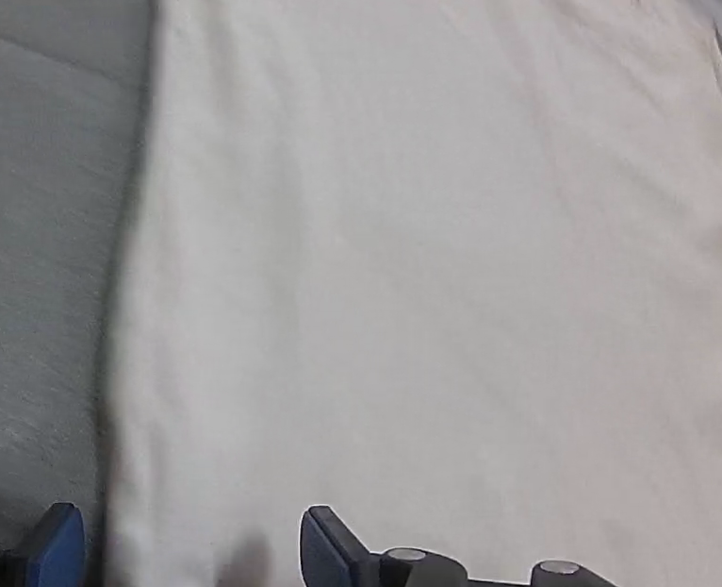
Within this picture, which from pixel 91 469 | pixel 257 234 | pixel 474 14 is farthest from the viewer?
pixel 474 14

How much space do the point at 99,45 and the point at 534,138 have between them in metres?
0.212

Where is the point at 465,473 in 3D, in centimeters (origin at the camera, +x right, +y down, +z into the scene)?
(3.9, 6.2, 24.2)

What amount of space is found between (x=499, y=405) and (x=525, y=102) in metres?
0.167

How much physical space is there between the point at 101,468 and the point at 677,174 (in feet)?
1.332

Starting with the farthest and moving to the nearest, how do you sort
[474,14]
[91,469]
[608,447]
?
1. [474,14]
2. [608,447]
3. [91,469]

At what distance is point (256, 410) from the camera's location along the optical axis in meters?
0.204

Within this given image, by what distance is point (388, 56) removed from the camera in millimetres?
300

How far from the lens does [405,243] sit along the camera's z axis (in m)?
0.263

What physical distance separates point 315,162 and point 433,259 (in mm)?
57

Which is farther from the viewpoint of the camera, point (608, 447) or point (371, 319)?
point (608, 447)

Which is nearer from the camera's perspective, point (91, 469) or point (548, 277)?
point (91, 469)

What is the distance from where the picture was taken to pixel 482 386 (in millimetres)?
261

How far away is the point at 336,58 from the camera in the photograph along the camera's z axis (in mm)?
280

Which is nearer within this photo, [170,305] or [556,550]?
[170,305]

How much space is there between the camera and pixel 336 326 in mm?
231

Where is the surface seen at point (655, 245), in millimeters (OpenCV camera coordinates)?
(171, -29, 378)

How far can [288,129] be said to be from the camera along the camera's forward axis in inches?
9.88

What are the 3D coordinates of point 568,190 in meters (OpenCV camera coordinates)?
(0.106, -0.052, 0.341)

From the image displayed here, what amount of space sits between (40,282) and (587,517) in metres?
0.229

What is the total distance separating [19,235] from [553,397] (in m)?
0.212

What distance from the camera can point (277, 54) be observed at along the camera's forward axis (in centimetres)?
26.3

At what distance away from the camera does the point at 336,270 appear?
0.786 ft
